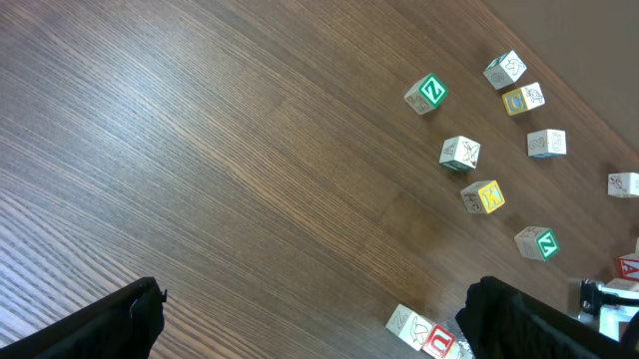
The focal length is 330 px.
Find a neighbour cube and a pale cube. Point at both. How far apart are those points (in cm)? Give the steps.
Neighbour cube: at (504, 70), depth ≈ 39.2 cm
Pale cube: at (460, 151), depth ≈ 36.3 cm
Gap in the image plane ≈ 12.2 cm
Depth gap = 39.2 - 36.3 = 2.9 cm
Distance = √(gap in the image plane² + depth gap²) = √(12.2² + 2.9²) = 12.5 cm
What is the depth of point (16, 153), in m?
0.273
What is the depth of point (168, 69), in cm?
31.3
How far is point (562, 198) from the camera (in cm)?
43.8
